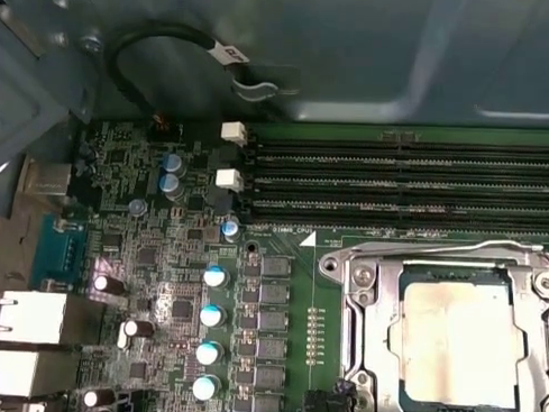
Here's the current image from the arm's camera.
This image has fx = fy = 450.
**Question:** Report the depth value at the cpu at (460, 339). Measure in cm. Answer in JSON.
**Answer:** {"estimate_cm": 15.7}

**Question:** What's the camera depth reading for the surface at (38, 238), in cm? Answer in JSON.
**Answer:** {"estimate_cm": 18.0}

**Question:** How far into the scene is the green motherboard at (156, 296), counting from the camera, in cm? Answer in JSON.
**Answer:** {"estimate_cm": 18.1}

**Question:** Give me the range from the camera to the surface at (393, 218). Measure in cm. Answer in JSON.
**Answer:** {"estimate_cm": 18.0}

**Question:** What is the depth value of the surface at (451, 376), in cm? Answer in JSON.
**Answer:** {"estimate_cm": 15.3}

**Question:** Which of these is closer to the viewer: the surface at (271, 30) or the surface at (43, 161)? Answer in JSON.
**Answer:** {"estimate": "surface at (271, 30)"}

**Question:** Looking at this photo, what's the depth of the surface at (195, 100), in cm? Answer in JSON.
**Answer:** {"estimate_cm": 19.2}

